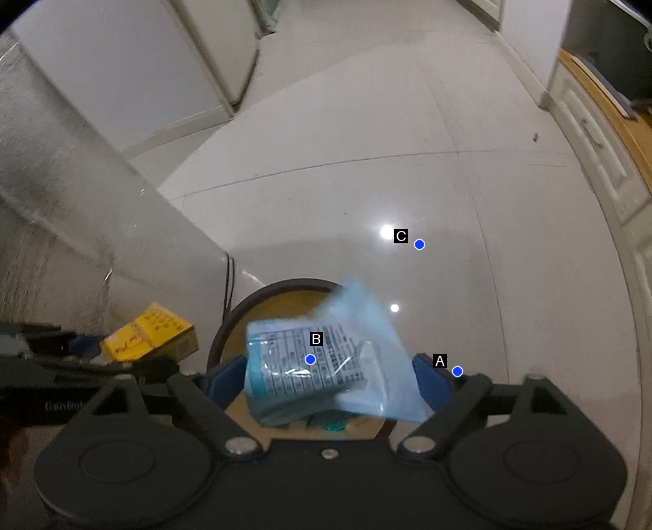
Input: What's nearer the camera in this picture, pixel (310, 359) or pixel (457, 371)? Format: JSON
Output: {"result": "pixel (310, 359)"}
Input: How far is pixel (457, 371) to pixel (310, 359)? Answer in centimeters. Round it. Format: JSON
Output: {"result_cm": 51}
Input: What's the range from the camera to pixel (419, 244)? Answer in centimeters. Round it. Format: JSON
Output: {"result_cm": 64}
